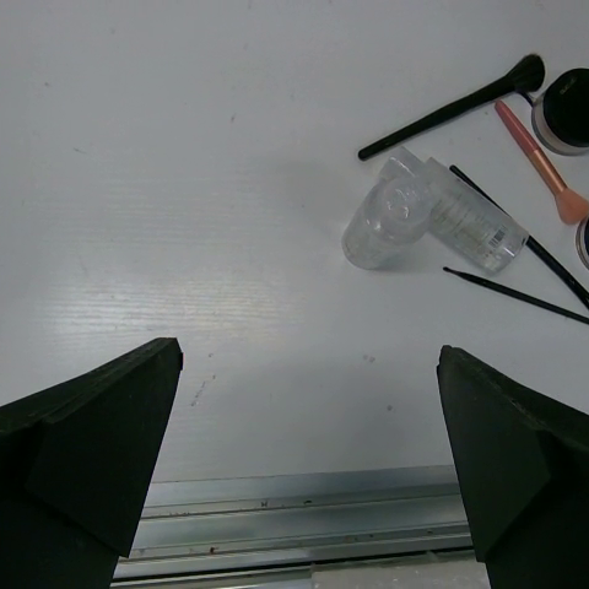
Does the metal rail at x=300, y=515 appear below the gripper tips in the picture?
Yes.
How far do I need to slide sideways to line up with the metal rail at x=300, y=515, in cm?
Left: 1.3 cm.
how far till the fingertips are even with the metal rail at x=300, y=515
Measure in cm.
2.3 cm.
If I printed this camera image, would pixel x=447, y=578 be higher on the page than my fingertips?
No.
